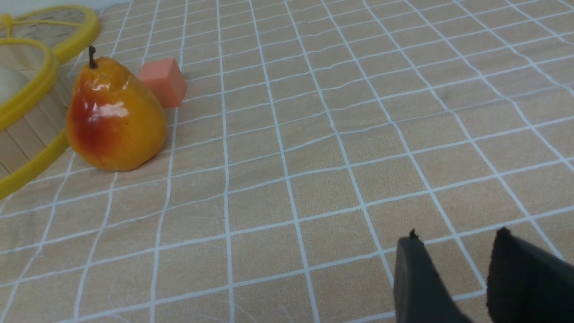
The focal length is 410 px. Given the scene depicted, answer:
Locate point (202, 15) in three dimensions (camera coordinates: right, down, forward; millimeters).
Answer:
(-136, -223, 592)

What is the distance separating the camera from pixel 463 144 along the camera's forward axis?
0.981 ft

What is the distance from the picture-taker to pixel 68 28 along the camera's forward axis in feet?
1.905

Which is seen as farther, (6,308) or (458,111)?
(458,111)

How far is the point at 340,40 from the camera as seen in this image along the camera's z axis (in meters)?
0.461

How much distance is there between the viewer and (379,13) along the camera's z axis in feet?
1.614

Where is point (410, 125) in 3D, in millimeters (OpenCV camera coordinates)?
(92, -35, 326)

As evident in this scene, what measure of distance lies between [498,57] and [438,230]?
0.220 m

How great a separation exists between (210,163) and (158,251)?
0.089m

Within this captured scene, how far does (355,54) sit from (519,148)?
0.202 metres

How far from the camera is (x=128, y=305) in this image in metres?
0.251

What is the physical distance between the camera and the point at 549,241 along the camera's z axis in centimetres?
23.0

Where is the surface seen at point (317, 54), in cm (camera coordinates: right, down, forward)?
(2.4, -12.5, 44.4)

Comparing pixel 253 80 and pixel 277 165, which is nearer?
pixel 277 165

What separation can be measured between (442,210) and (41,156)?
34.3 centimetres

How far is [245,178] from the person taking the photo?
1.039 ft

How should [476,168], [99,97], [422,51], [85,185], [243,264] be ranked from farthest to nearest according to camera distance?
[422,51] → [85,185] → [99,97] → [476,168] → [243,264]

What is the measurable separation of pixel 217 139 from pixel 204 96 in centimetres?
8.1

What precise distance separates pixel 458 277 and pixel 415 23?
32.8cm

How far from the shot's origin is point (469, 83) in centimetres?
35.7

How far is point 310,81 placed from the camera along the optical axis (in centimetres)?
40.5

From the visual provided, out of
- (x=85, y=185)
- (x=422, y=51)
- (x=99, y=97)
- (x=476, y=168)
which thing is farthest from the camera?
(x=422, y=51)

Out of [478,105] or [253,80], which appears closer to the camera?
[478,105]
